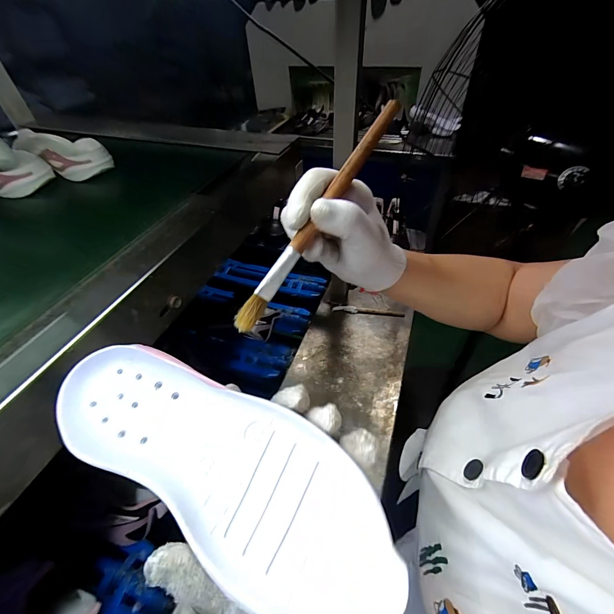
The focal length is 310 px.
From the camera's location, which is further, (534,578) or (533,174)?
(533,174)

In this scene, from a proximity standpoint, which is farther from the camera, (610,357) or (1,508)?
(1,508)

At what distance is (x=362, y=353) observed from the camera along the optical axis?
0.709 meters

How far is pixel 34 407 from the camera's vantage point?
0.946ft

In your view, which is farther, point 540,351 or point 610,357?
point 540,351

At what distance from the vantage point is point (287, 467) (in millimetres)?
204

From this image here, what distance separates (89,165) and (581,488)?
696mm

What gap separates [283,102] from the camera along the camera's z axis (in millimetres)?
2193

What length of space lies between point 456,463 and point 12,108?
127.7 cm

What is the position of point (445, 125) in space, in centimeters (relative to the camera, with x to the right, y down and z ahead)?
(74.9, -98.4, 162.4)

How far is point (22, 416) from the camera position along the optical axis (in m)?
0.280

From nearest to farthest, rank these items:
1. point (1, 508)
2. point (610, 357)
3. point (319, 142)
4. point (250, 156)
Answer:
point (610, 357) → point (1, 508) → point (250, 156) → point (319, 142)

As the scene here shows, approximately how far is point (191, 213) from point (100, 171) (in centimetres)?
24.9

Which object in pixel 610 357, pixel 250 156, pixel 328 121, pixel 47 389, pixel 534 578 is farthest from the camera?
pixel 328 121

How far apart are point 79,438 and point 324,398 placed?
47.6cm

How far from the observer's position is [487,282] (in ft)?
1.086

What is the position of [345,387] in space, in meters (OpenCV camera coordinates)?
(0.081, 0.166, 0.649)

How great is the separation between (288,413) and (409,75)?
7.405 feet

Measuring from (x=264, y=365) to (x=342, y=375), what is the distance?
18.6 centimetres

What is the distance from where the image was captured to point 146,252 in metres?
0.366

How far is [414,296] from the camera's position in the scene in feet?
1.030

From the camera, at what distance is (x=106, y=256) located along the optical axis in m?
0.584

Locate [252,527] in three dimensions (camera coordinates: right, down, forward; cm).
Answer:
(-3.1, 12.6, 18.5)
